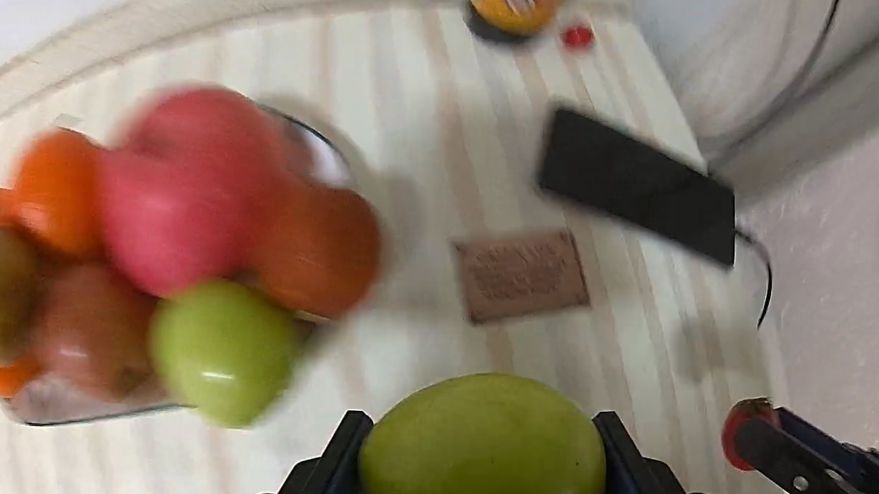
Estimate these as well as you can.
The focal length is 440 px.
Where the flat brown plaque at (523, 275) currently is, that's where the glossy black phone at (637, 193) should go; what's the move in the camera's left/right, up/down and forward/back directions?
3 in left, 2 in down and 1 in back

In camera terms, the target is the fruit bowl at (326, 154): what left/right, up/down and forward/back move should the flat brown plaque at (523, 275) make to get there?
4 in left, 2 in up and 1 in back

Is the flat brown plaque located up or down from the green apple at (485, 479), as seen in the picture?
up

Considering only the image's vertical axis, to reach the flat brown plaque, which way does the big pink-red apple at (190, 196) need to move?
down

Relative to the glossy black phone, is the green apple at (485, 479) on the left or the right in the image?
left

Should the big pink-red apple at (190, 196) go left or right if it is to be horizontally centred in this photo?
right

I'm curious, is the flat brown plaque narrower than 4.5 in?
yes

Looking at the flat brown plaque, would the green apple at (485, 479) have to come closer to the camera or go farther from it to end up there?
farther

